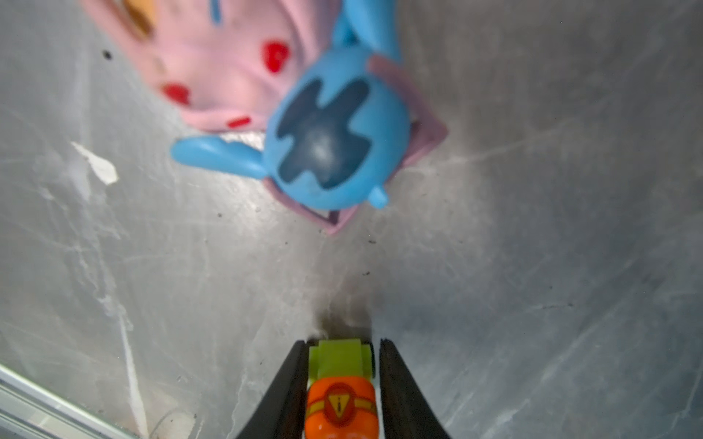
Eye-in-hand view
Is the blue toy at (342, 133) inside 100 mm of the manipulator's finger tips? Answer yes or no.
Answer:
yes
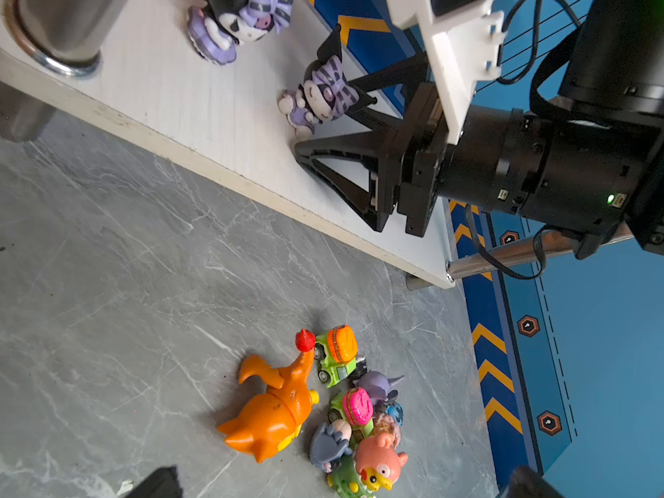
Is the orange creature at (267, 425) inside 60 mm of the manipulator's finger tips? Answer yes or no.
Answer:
no
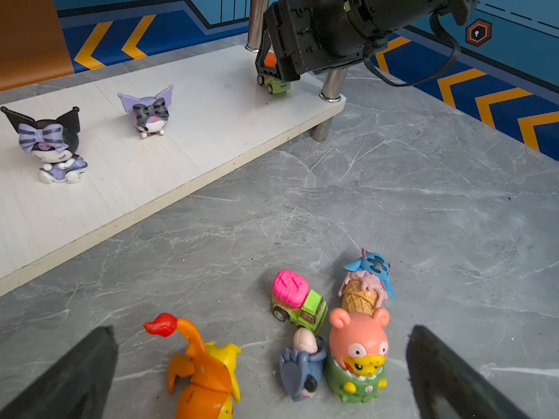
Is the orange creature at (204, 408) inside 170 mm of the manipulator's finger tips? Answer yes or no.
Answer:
yes
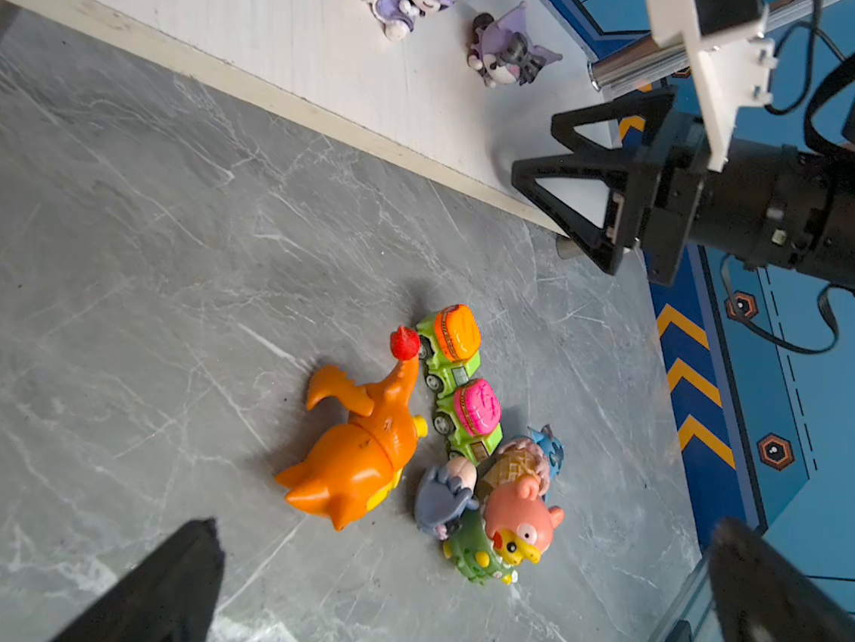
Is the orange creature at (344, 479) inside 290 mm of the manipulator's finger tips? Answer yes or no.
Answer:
yes
